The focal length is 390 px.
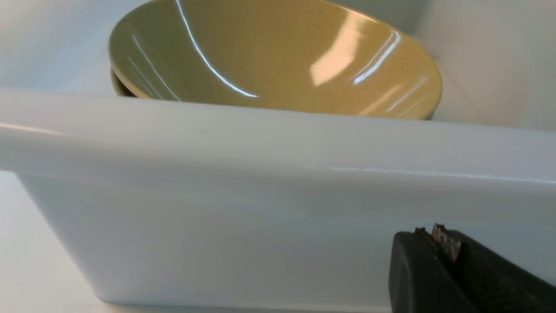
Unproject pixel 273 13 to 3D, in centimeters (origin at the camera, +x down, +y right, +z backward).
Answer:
(-14.1, -0.6, -37.4)

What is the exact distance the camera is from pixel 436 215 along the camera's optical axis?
12.0 centimetres

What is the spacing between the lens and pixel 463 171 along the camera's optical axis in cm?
11.3

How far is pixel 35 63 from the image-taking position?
364 millimetres

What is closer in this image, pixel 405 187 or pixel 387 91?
pixel 405 187

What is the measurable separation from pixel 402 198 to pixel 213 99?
25.0 centimetres

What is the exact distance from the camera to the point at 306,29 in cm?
37.9

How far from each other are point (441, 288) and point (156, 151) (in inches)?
3.12

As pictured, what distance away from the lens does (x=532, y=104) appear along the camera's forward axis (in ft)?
1.23

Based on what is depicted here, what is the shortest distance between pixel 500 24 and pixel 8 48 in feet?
1.65

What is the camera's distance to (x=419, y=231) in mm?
115

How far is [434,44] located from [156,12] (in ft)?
1.38

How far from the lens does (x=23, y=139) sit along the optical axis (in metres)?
0.11

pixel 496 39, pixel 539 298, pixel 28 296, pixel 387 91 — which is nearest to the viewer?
pixel 539 298

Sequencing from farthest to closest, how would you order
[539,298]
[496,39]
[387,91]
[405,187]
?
[496,39]
[387,91]
[405,187]
[539,298]

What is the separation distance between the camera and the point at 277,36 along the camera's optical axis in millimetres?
375

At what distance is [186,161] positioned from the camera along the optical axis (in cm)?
11.0

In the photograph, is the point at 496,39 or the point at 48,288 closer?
the point at 48,288

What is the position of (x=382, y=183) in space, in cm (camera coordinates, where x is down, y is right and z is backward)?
(0.6, 2.9, -11.1)

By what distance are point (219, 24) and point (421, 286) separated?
1.033ft

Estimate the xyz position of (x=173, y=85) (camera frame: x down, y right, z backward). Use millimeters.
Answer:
(-58, -81, -301)

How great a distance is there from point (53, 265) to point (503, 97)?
43.2 centimetres
